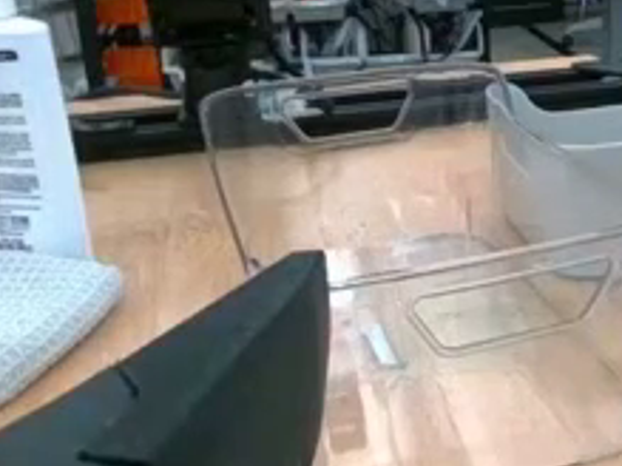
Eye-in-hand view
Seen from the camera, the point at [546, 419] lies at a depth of 0.38 m.
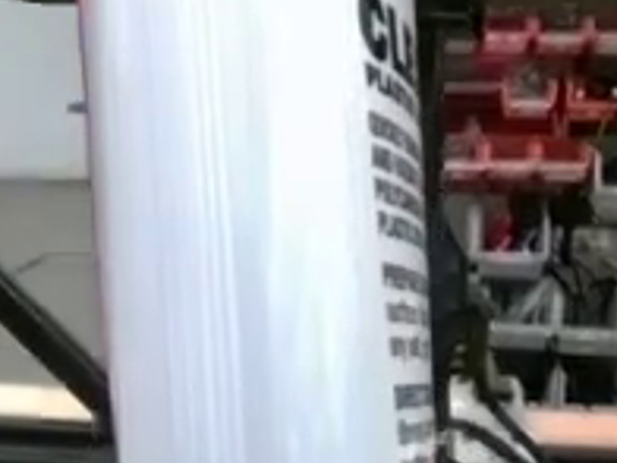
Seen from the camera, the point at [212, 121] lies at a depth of 0.08 m.
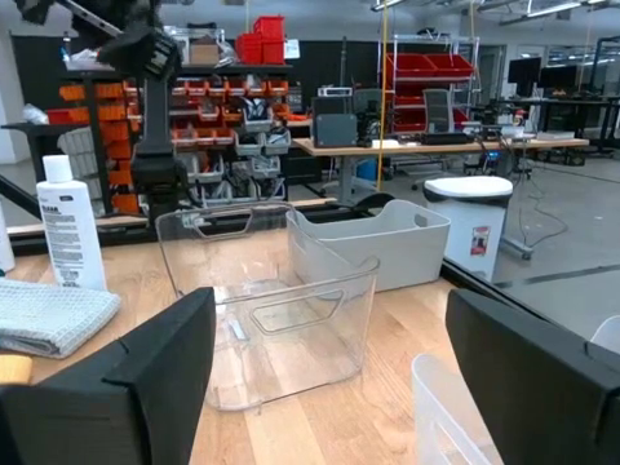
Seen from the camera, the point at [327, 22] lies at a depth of 4.15 m.
